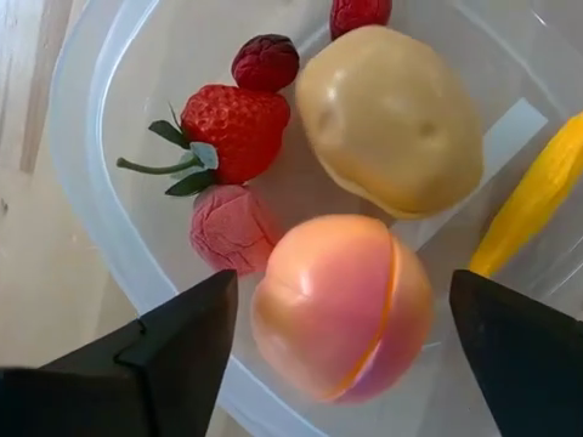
Can you tell how far the spot at 39,89 is from the camera? Answer in mm. No need to be exact. Tell me briefly. Answer: 170 millimeters or so.
How far away from the viewer does the spot at 396,327 sit? Answer in mm. No need to be exact. Answer in a sentence. Answer: I'd say 93 millimeters.
depth from camera for the spot at 40,106
Answer in mm. No need to be exact. Tell me briefly. Answer: About 170 millimeters.
